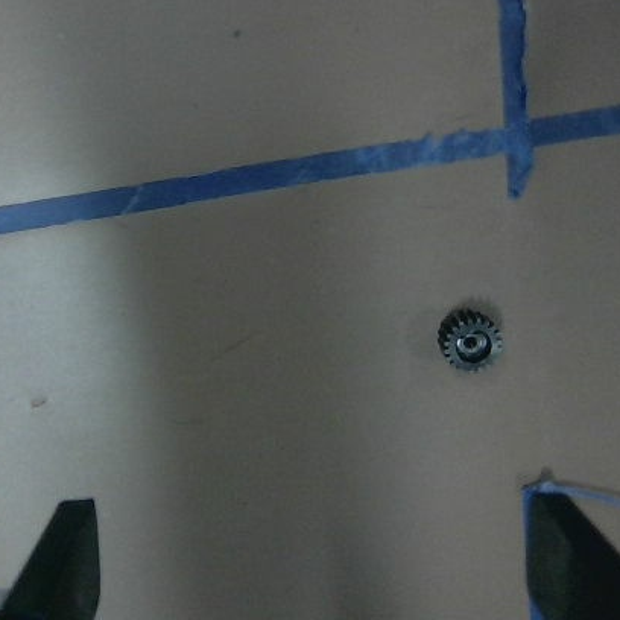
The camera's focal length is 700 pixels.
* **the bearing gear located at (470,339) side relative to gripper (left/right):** Right
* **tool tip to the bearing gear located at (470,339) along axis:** 10.9 centimetres
